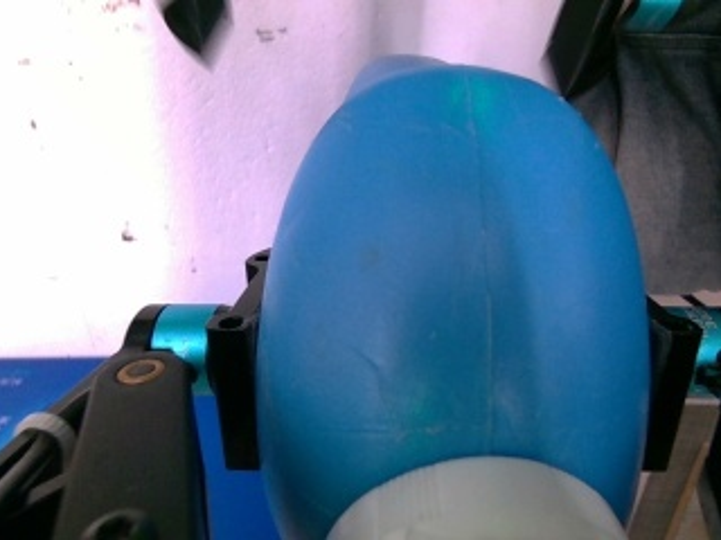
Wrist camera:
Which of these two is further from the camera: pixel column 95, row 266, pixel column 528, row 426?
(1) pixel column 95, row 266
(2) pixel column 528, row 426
1
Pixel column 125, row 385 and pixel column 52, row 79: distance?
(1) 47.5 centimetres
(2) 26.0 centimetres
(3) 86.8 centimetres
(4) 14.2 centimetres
2
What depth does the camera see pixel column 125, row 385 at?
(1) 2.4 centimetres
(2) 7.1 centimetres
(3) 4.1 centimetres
2
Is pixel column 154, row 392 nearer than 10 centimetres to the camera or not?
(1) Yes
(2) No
1
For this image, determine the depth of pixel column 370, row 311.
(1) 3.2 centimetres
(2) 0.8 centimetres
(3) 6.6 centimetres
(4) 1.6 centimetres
3
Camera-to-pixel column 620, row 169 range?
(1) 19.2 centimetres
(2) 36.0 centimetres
2
